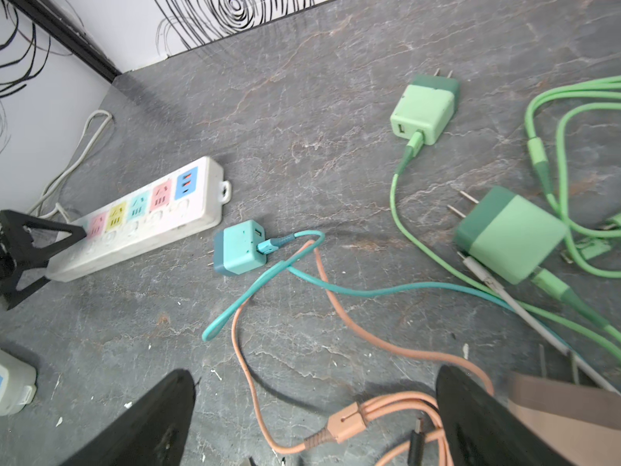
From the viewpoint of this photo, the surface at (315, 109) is 30.3 centimetres away.
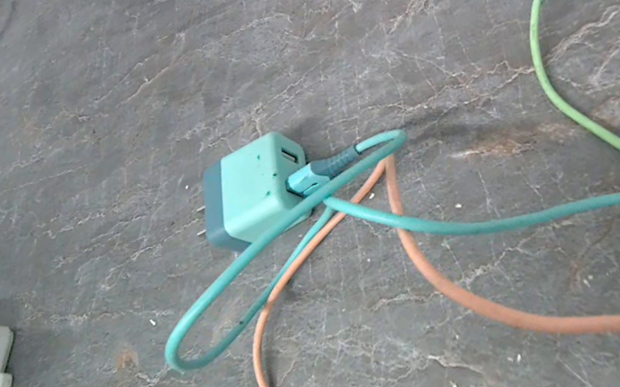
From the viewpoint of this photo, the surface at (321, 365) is 24.7 centimetres away.
